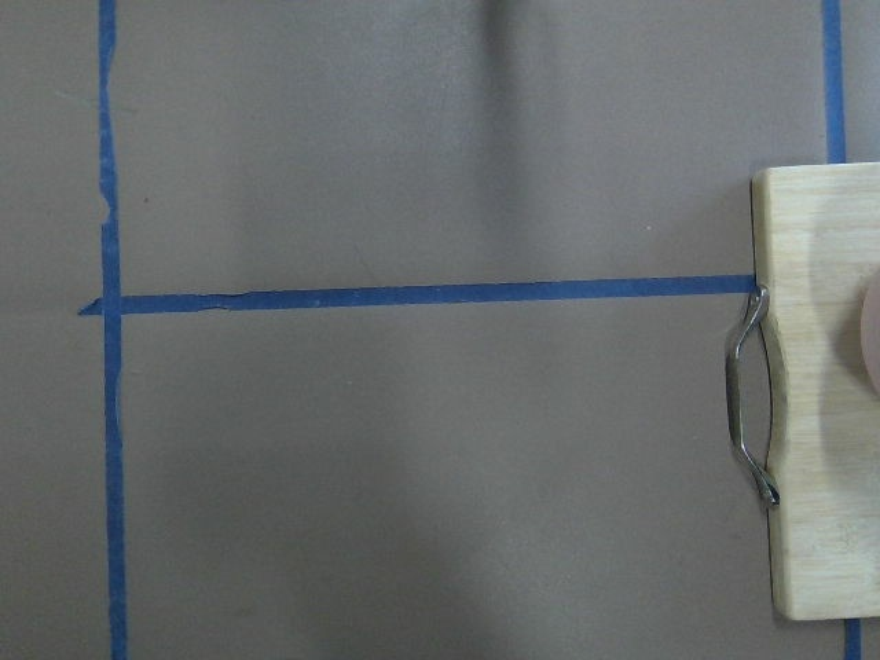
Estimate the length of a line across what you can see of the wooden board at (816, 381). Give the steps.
Real span: about 23.7 cm
Opposite edges: (816, 167), (816, 618)
Apparent span = 618 - 167 = 451 px
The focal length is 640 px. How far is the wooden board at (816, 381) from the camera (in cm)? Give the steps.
Distance from the camera = focal length * real span / apparent span = 640 * 23.7 / 451 = 33.6 cm
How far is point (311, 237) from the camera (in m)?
0.352
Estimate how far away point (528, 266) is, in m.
0.351
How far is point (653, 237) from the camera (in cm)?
35.0
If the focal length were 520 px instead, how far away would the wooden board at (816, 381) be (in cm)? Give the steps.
Distance from the camera = focal length * real span / apparent span = 520 * 23.7 / 451 = 27.3 cm
